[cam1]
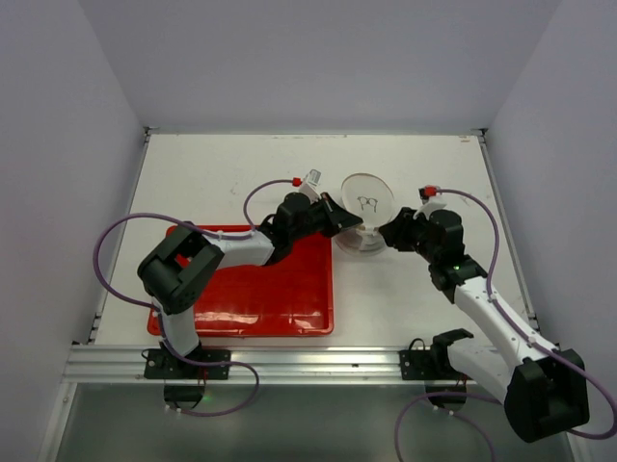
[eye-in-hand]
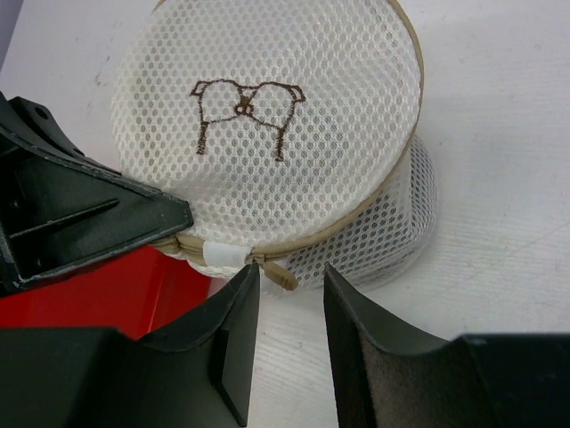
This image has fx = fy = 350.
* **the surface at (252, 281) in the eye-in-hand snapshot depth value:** 123 mm
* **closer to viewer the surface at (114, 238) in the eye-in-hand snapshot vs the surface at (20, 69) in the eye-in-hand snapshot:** The surface at (114, 238) in the eye-in-hand snapshot
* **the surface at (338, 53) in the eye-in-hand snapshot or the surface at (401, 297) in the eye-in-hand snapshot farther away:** The surface at (401, 297) in the eye-in-hand snapshot
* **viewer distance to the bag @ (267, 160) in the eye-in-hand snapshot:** 161 mm
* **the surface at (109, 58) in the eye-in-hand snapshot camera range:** 486 mm
